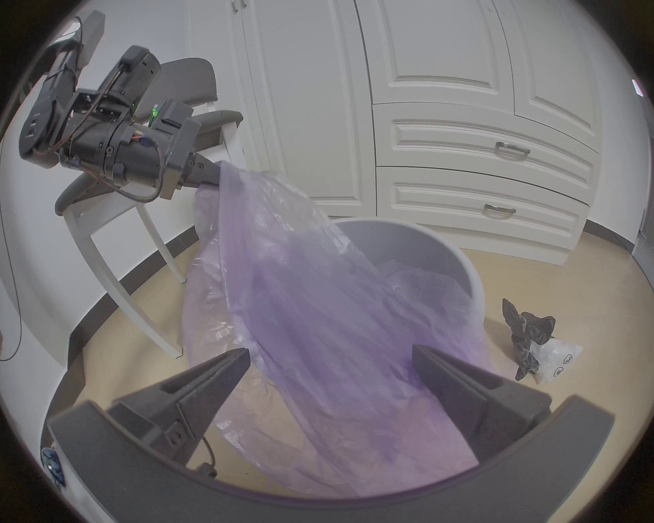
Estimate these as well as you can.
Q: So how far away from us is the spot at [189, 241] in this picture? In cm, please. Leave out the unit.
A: 88
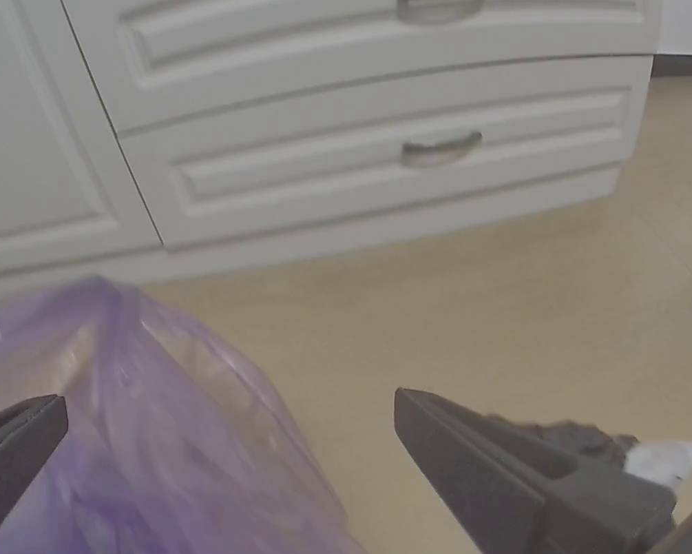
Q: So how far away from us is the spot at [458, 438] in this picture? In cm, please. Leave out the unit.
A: 8
